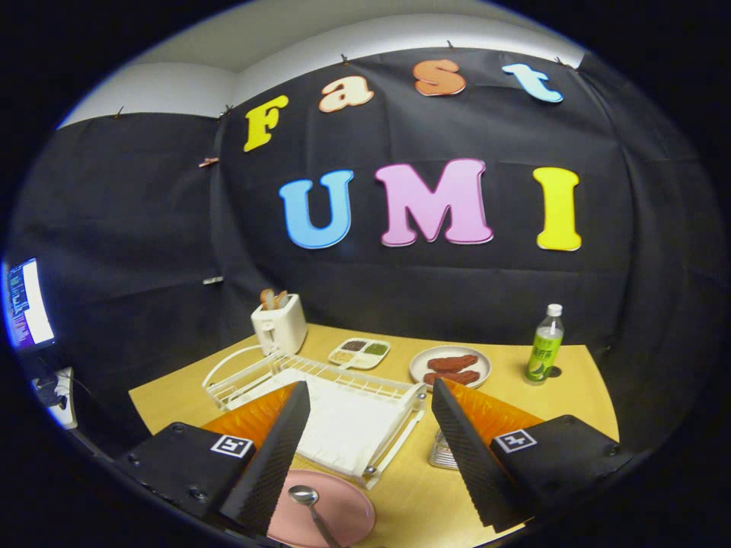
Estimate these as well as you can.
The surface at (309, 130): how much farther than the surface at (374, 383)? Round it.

About 28 centimetres.

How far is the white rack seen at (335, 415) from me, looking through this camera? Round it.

About 41 centimetres.

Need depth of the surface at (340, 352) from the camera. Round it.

About 68 centimetres.

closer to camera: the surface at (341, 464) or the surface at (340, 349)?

The surface at (341, 464).

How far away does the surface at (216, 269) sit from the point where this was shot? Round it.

About 101 centimetres.

